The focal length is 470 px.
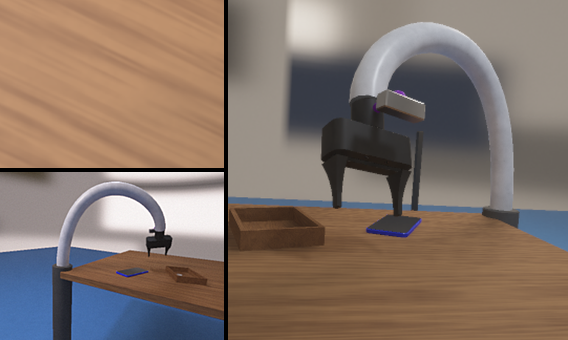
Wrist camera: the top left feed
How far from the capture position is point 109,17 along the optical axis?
8.08 inches

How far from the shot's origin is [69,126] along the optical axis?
0.637 ft

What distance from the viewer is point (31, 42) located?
19.8 cm

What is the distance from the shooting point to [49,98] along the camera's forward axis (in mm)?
195
